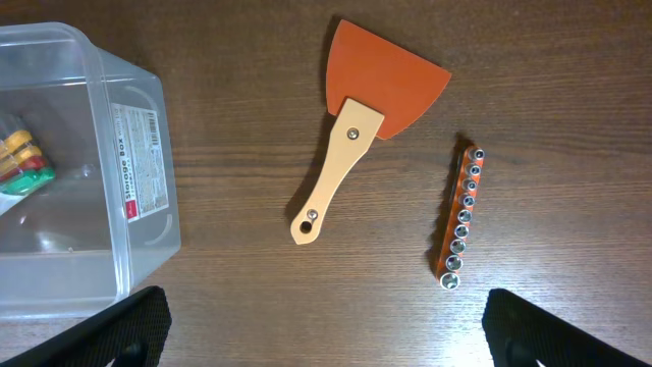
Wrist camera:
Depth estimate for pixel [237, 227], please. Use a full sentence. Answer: Pixel [237, 227] lies at roughly 0.306 m from the camera.
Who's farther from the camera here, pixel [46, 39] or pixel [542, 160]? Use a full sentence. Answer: Seen from the camera, of pixel [46, 39] and pixel [542, 160] the further one is pixel [542, 160].
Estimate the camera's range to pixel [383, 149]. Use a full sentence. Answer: Pixel [383, 149] lies at roughly 0.287 m from the camera.
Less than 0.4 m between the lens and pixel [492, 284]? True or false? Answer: True.
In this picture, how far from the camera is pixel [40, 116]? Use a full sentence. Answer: The distance from the camera to pixel [40, 116] is 0.308 m.
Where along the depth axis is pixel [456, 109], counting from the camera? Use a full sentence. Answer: The camera sees pixel [456, 109] at a depth of 0.279 m.
